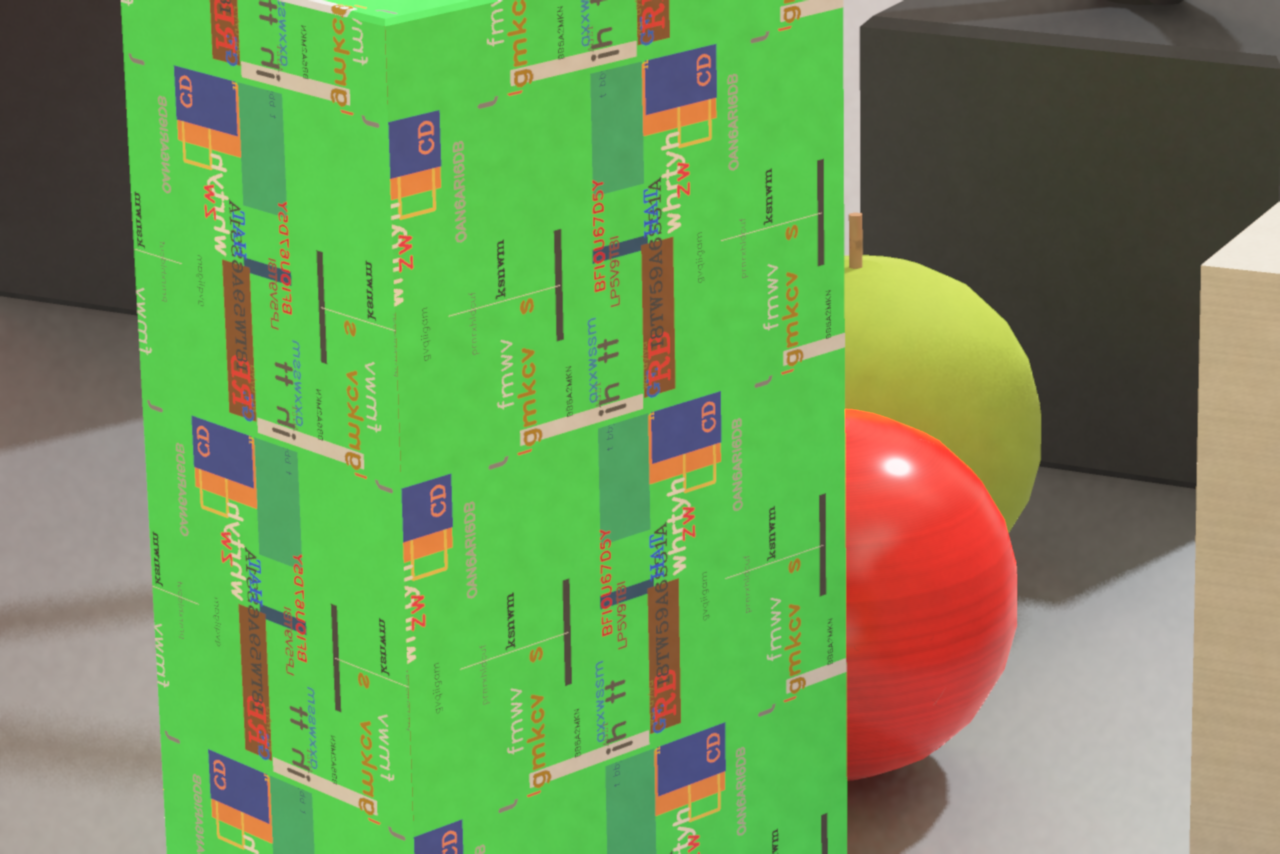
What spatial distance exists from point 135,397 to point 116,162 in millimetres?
71

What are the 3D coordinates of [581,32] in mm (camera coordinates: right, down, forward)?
(-8, -56, 665)

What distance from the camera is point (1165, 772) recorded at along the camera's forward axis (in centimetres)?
80.3

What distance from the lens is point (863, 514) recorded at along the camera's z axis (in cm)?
77.2

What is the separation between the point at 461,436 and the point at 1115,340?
301mm

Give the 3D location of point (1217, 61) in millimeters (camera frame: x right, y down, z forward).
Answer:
(113, -71, 913)

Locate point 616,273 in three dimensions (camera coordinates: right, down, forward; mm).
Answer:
(-3, -22, 680)

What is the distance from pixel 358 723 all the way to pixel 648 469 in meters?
0.057

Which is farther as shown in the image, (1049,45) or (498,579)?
(1049,45)

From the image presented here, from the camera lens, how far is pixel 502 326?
66.7 cm

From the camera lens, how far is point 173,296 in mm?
690

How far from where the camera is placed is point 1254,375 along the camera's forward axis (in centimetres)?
67.1

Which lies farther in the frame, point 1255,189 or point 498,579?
point 1255,189

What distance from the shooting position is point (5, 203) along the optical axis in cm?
107.9

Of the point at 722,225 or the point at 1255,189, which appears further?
the point at 1255,189

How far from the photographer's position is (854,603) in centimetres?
76.8

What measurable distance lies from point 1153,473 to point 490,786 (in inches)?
11.50

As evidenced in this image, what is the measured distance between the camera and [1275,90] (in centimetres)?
90.9

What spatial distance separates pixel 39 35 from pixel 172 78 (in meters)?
0.391

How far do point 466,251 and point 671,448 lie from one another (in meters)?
0.055

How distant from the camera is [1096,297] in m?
0.940
